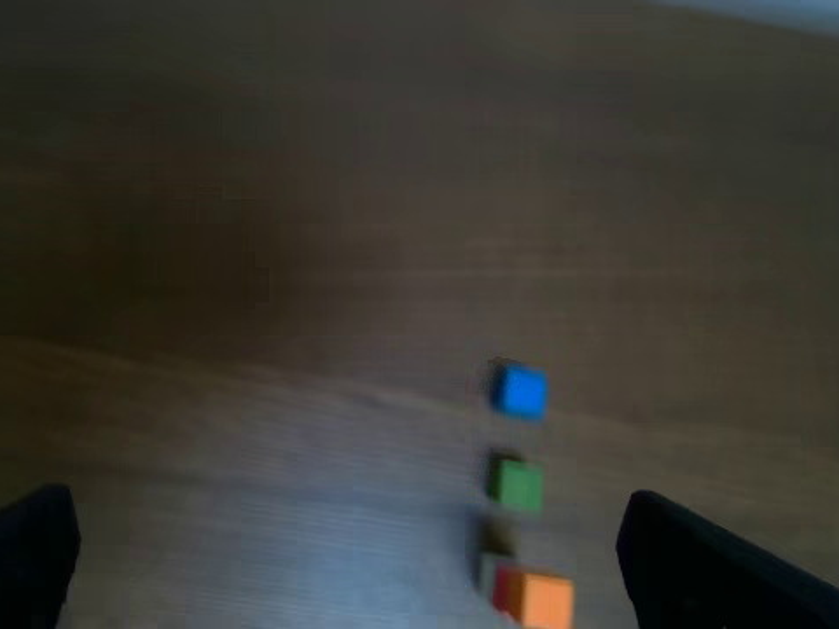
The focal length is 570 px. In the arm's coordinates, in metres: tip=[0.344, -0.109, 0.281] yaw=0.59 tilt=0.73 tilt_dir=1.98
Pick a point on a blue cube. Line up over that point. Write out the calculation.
Blue cube: pixel (520, 392)
Going straight down, the gripper lands at: (297, 476)
Offset right in the picture ~ 0.147 m
Offset up in the picture ~ 0.060 m
Picture right, in the arm's axes = (cos(yaw), sin(yaw)) = (cos(0.59), sin(0.59)) = (0.831, 0.556)
Picture up, in the arm's axes = (-sin(yaw), cos(yaw)) = (-0.556, 0.831)
Move = offset right * picture right + offset up * picture up = 0.147 * (0.831, 0.556) + 0.060 * (-0.556, 0.831) = (0.089, 0.132) m
Target = tip + move = (0.344, -0.109) + (0.089, 0.132) = (0.433, 0.023) m
Distance to move = sqrt(0.089**2 + 0.132**2) = 0.159 m
Lined up to begin with (within 0.02 m)? 0.159 >= 0.02, so no
